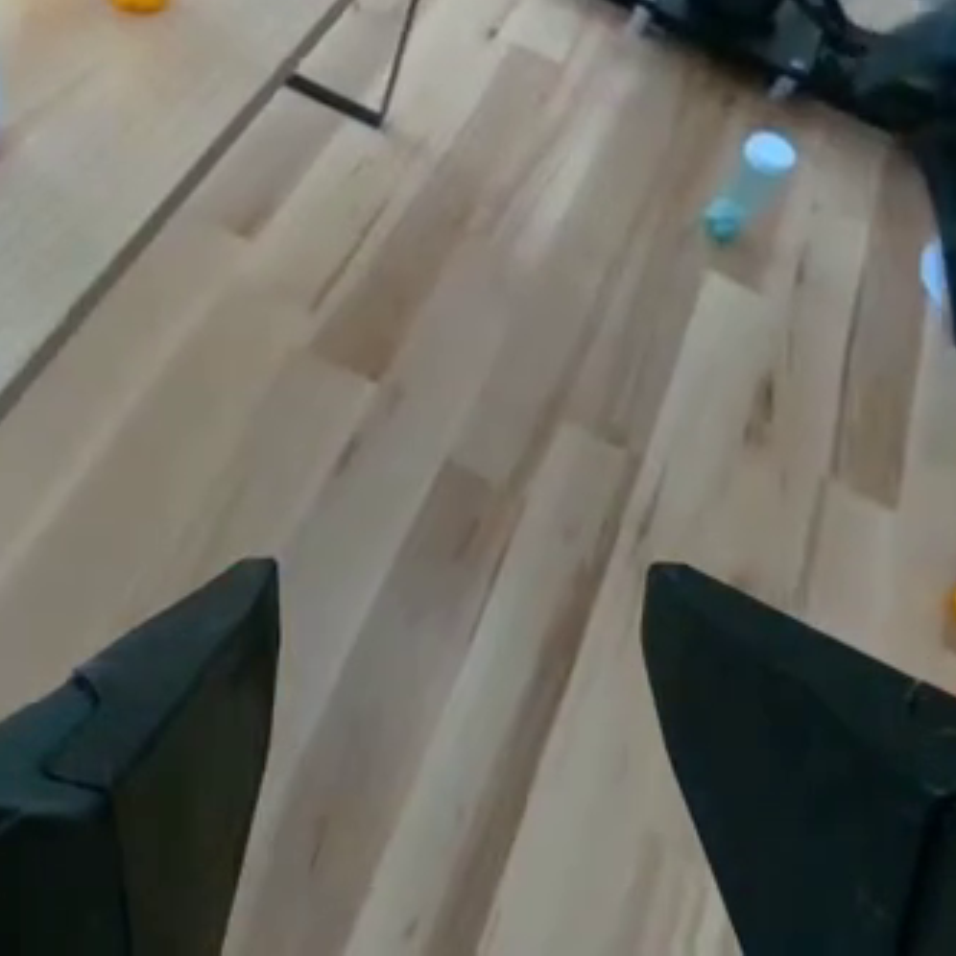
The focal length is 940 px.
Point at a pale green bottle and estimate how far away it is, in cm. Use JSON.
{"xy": [752, 179], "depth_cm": 51.3}
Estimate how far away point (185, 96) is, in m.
0.312
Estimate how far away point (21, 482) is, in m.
0.387
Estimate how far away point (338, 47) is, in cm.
56.2
